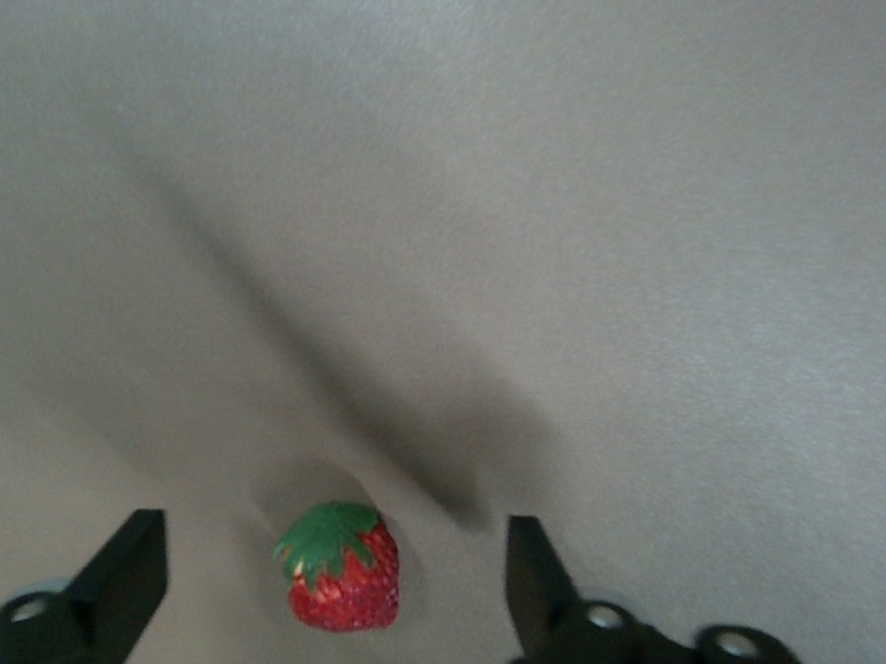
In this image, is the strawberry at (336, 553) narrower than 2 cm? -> no
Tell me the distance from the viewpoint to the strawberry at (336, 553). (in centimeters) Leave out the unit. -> 15.9
